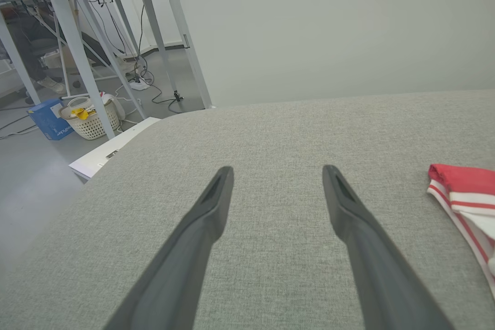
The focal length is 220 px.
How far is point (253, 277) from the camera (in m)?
0.163
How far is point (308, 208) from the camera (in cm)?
19.9
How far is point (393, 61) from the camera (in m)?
0.497
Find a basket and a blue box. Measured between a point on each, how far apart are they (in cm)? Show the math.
Basket: pixel (89, 129), depth ≈ 110.3 cm
Blue box: pixel (54, 126), depth ≈ 120.4 cm
Gap across the image ≈ 29.1 cm
Depth gap = 120.4 - 110.3 = 10.1 cm
Total distance = √(gap across the image² + depth gap²) = √(29.1² + 10.1²) = 30.8 cm
